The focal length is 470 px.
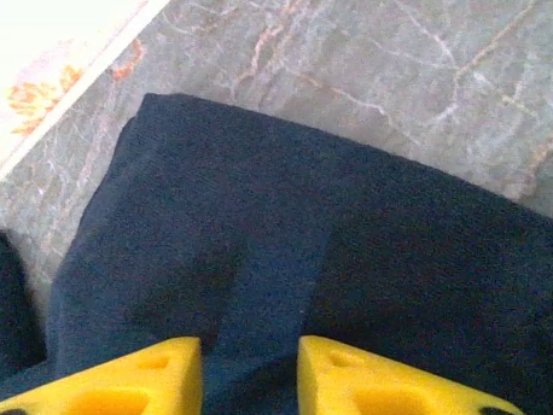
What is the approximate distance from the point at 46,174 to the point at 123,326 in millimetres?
70

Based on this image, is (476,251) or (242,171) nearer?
(476,251)

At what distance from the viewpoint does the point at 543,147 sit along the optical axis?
0.265ft

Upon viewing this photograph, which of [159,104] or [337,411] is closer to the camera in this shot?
[337,411]

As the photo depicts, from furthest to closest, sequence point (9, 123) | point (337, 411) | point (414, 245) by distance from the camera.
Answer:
point (9, 123)
point (414, 245)
point (337, 411)

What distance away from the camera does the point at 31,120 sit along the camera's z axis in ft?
0.518

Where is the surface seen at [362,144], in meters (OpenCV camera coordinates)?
(0.017, -0.013, 0.095)

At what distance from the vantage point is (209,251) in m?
0.104

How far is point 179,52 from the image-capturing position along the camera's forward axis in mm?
123

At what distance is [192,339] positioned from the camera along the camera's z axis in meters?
0.089

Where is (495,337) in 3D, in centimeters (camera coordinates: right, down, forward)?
(3.5, 2.1, 8.0)

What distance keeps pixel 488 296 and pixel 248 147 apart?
2.17 inches

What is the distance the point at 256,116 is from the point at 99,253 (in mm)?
51

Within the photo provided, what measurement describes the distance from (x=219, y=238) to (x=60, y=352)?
4.9 cm

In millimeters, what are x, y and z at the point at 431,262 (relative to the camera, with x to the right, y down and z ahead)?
(27, 9, 84)

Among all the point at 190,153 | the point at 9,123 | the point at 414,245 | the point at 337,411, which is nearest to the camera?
the point at 337,411

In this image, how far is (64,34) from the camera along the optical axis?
145 mm

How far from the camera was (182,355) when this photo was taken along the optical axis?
8.1cm

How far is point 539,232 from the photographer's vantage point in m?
0.078

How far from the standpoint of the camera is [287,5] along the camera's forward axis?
0.106 meters

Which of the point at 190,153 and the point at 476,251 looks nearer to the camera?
the point at 476,251
